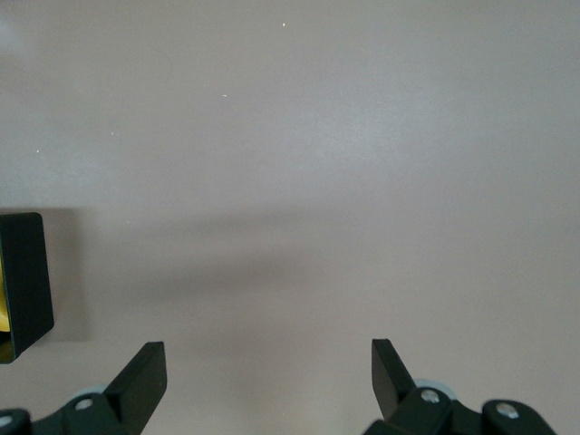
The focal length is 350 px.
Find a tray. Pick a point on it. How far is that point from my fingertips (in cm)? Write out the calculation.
Where the fingertips would meet: pixel (269, 346), depth ≈ 16.4 cm
Tray: pixel (24, 276), depth ≈ 58.5 cm
Ahead = object depth - fingertip depth = 58.5 - 16.4 = 42.1 cm
Right of the fingertips ≈ -44.0 cm
Down from the fingertips ≈ 3.8 cm
Straight-line distance = √(ahead² + right² + down²) = √(42.1² + (-44.0)² + 3.8²) = 61.0 cm
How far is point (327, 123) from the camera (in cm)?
58.4
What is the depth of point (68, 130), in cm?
60.4
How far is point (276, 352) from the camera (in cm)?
64.8
